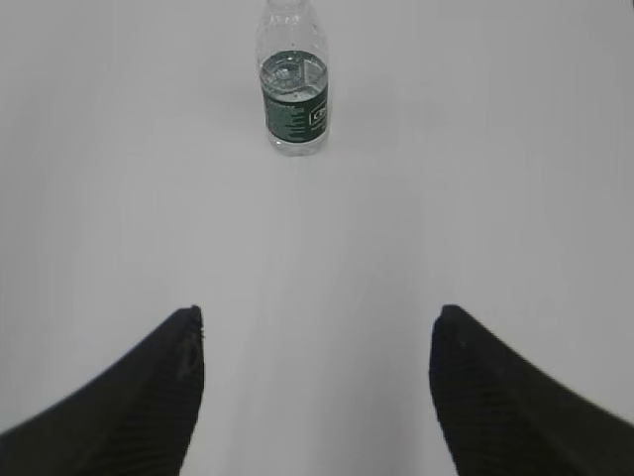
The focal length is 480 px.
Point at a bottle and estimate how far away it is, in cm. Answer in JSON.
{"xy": [291, 52], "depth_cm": 37.2}
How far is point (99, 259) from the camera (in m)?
0.422
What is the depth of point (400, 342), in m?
0.385
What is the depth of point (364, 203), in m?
0.444
